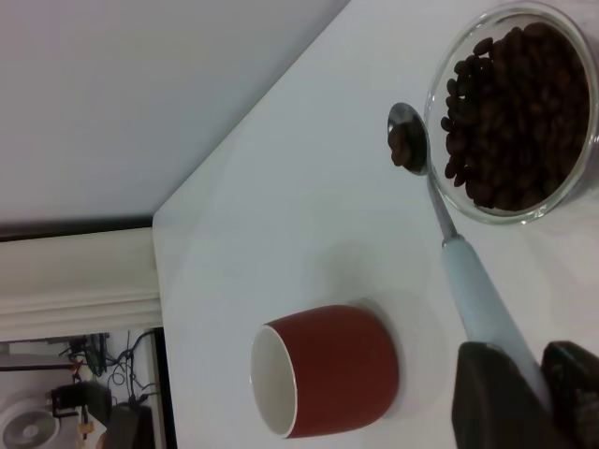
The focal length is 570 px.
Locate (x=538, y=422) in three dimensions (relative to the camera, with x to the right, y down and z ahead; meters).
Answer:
(0.039, 0.031, 0.091)

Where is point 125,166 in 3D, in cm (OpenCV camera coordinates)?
(-21.7, -8.3, 73.7)

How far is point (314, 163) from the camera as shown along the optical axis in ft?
1.623

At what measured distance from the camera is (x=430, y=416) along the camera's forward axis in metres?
0.384

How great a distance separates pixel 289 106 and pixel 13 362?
1.863 m

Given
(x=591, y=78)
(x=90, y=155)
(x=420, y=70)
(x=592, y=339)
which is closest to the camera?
(x=591, y=78)

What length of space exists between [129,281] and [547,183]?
0.794 meters

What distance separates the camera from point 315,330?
391mm

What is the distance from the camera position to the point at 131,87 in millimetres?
548

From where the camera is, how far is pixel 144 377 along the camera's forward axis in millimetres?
1358

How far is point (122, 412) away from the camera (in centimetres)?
143.3

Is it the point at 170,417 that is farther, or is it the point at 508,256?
the point at 170,417

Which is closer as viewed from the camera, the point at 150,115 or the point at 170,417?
the point at 150,115

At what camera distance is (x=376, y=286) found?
0.426 m

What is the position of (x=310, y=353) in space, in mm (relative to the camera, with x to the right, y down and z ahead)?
(10, 81, 376)

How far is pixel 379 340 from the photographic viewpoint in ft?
1.324

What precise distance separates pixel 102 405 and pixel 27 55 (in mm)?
1610

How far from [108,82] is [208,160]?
0.197 m

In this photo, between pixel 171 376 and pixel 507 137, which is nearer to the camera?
pixel 507 137

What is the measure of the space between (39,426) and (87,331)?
5.989 feet

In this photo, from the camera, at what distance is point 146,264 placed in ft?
3.097

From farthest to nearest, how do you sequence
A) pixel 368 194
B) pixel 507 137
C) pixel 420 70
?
pixel 368 194, pixel 420 70, pixel 507 137

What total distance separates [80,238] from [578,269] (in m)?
0.800
